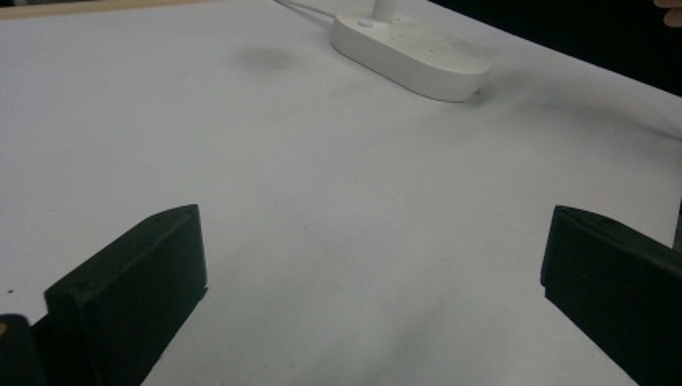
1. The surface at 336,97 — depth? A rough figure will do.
299 mm
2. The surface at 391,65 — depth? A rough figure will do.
330 mm
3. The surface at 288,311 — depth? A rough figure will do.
156 mm
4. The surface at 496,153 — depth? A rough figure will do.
278 mm
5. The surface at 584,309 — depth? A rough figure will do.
70 mm
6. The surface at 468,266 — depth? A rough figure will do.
192 mm
